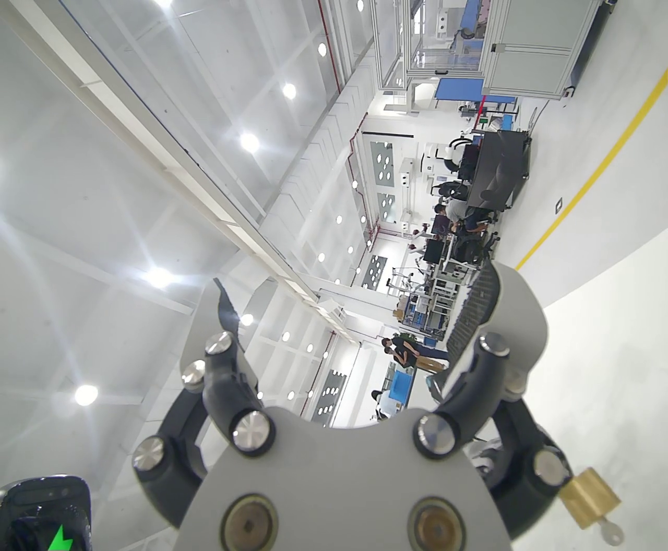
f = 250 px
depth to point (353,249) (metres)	9.01
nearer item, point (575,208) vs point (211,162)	point (575,208)
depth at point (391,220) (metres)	8.78
